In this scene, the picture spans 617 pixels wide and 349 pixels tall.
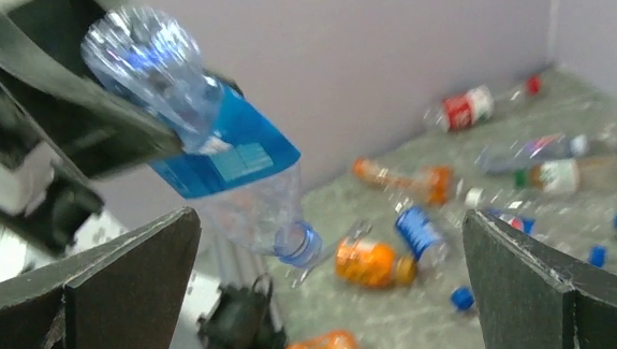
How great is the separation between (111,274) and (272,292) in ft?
2.342

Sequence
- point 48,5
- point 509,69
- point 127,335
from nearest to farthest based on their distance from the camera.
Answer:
point 127,335 → point 48,5 → point 509,69

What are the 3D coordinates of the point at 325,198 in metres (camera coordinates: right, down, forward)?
(0.035, 0.045, 0.904)

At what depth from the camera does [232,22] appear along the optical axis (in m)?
0.711

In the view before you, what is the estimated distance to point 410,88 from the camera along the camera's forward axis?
0.882 m

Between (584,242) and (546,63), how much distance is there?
1.516 ft

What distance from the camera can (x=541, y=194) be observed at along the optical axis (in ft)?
2.321

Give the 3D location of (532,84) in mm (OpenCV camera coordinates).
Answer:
(433, -174, 857)

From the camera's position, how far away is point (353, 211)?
855 millimetres

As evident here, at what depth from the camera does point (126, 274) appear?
0.107m

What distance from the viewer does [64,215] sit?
58.1cm

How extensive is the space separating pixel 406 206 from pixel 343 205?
4.70 inches

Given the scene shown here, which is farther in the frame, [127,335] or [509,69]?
[509,69]

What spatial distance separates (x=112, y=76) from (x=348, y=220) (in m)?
0.652

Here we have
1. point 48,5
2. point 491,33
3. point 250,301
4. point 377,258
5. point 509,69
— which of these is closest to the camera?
point 48,5

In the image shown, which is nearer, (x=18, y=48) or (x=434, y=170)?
(x=18, y=48)

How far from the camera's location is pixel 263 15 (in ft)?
2.356

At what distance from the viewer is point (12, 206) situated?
1.791ft

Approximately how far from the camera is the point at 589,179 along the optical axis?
2.214 ft

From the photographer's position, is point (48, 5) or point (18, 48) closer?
point (18, 48)

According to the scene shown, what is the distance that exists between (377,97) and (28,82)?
2.276 feet

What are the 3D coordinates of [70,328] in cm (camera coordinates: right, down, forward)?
(-4.2, 2.7, 8.6)

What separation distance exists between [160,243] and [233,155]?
0.141m
